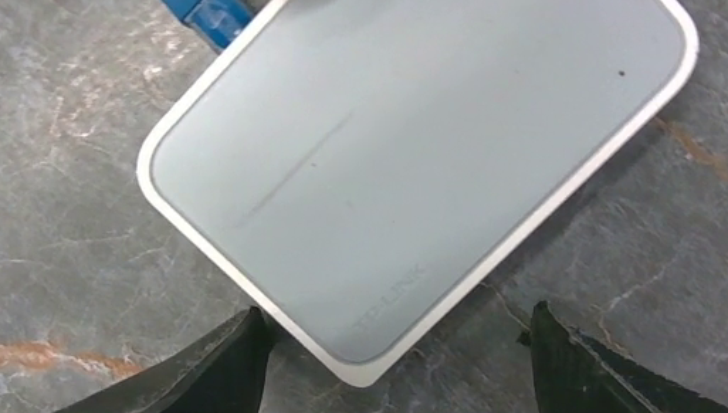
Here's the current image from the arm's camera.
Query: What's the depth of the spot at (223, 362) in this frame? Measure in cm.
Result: 11.2 cm from the camera.
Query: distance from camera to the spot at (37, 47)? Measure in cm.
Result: 15.4 cm.
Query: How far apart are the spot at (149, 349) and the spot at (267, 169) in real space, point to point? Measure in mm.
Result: 63 mm or so.
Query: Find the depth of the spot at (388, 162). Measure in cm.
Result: Around 12.7 cm.
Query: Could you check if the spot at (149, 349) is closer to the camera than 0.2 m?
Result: Yes.
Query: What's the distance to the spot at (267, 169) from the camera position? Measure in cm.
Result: I'd say 12.8 cm.
